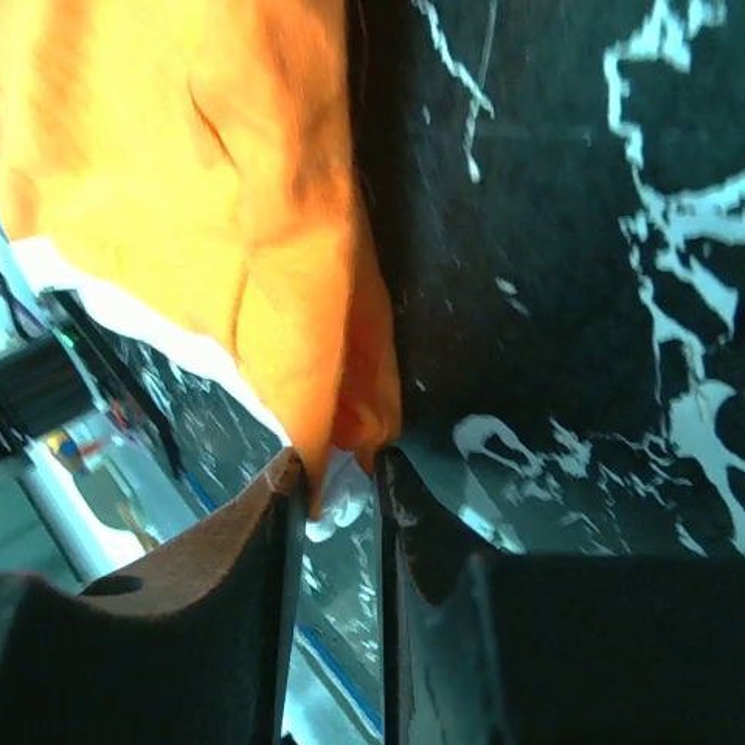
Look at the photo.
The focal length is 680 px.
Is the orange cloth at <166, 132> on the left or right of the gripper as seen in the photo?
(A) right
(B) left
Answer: B
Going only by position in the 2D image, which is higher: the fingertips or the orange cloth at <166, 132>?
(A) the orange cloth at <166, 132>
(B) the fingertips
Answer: A
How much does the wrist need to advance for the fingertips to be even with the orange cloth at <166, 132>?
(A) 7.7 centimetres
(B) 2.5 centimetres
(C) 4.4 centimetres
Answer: C
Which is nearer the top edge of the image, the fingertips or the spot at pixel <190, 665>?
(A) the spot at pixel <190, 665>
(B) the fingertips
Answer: B
